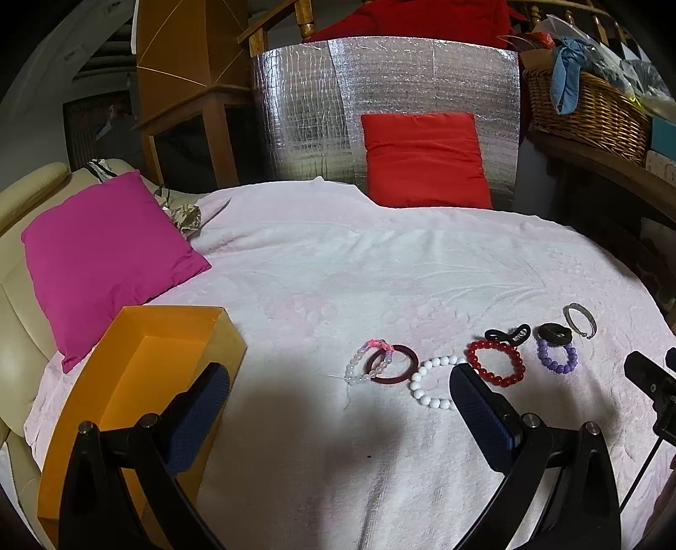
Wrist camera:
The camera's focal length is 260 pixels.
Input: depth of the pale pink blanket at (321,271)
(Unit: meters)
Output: 0.408 m.
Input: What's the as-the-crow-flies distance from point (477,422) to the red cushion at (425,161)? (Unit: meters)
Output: 0.794 m.
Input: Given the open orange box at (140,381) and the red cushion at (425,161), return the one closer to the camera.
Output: The open orange box.
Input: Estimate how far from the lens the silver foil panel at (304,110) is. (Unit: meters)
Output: 0.799 m.
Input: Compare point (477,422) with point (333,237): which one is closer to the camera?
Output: Point (477,422).
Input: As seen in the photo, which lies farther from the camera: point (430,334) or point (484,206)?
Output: Point (484,206).
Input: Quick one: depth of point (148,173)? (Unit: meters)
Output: 0.772 m.
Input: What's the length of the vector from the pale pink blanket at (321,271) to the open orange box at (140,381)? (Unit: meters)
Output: 0.315 m.
